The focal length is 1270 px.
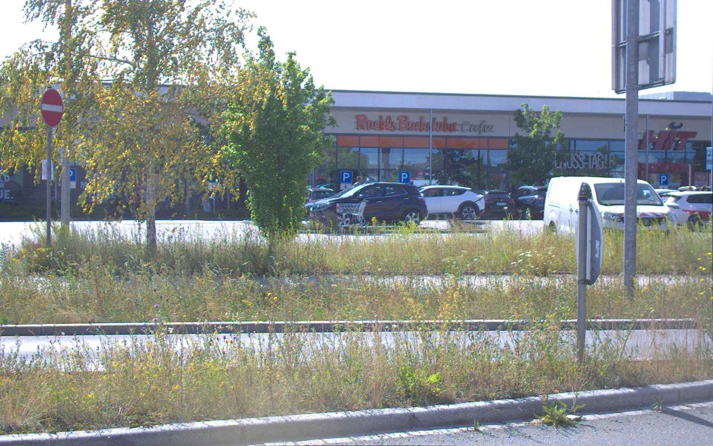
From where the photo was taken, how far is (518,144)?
7246 centimetres

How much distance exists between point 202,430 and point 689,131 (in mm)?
71824

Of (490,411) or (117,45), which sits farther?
(117,45)

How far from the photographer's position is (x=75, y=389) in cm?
730

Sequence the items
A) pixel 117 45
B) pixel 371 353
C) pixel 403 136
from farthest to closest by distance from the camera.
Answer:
pixel 403 136
pixel 117 45
pixel 371 353

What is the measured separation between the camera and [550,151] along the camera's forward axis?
65041 mm

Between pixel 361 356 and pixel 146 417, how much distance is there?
4.58 ft

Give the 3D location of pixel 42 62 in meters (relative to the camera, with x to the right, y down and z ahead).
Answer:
(-5.01, -2.50, 20.46)

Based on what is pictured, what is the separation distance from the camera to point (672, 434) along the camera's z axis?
7.61 meters

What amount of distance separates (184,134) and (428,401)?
1336 centimetres

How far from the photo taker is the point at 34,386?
7.65 m

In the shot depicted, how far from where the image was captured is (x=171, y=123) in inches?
828

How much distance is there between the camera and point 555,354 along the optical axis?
865 centimetres

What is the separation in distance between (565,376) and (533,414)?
781 millimetres

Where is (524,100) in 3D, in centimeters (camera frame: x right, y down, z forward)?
(907, -623, 6762)

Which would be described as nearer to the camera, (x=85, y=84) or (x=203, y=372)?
(x=203, y=372)

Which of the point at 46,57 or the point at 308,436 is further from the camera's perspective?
the point at 46,57

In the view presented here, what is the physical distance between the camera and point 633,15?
53.7 feet

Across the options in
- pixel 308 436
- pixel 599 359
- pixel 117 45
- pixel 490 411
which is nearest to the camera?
pixel 308 436

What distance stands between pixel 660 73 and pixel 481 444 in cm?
933

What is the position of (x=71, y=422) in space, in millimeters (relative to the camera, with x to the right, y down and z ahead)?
(-1578, 1128, 7098)

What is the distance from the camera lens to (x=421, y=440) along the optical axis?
732 cm

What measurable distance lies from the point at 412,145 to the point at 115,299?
5710 centimetres
